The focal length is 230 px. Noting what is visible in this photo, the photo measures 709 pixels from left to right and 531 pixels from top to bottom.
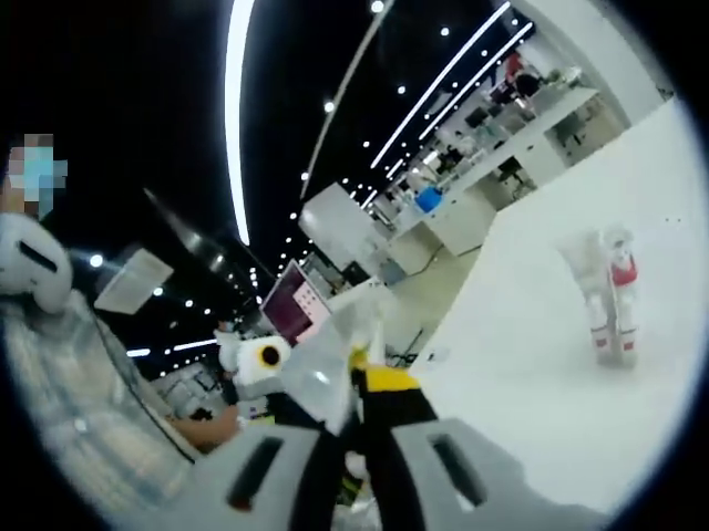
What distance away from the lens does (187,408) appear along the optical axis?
132.60 inches

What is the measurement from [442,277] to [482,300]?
249.8 centimetres

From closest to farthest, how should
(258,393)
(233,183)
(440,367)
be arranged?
(258,393)
(440,367)
(233,183)

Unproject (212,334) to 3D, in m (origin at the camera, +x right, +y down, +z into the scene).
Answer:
(-3.495, 1.739, 4.714)

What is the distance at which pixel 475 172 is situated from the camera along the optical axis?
98.39 inches

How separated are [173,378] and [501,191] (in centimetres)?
720.7

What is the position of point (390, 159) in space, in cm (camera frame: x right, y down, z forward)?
(83.2, -244.2, 501.8)

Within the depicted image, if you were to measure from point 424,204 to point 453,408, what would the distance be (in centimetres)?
289.0

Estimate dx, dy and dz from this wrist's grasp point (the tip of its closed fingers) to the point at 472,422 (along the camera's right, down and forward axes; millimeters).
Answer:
(181, 204, 150)

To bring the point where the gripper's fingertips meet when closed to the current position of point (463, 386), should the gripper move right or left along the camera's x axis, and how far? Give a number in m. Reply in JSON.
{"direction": "right", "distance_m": 0.198}

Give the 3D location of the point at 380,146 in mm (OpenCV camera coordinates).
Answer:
(597, -2747, 4921)

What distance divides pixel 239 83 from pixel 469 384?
201.9cm

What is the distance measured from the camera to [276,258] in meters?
5.707

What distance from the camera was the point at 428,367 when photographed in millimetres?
510

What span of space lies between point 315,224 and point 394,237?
6.338 ft

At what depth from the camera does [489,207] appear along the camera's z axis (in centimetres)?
239.2

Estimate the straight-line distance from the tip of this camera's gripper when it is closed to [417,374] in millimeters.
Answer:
475

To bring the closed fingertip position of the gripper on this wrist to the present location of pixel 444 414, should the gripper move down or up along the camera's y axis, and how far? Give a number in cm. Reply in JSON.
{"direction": "down", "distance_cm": 22.4}

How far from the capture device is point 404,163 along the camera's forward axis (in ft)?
16.438

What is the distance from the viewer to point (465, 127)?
14.967ft

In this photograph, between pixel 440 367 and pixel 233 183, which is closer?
pixel 440 367

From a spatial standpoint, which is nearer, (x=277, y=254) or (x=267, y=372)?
(x=267, y=372)

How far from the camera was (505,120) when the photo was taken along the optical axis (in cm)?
270.1

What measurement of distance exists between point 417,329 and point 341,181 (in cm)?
407.1

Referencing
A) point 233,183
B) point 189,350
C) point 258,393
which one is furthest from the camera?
point 189,350

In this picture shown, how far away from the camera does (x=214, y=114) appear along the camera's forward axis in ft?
5.137

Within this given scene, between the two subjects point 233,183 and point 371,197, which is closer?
point 233,183
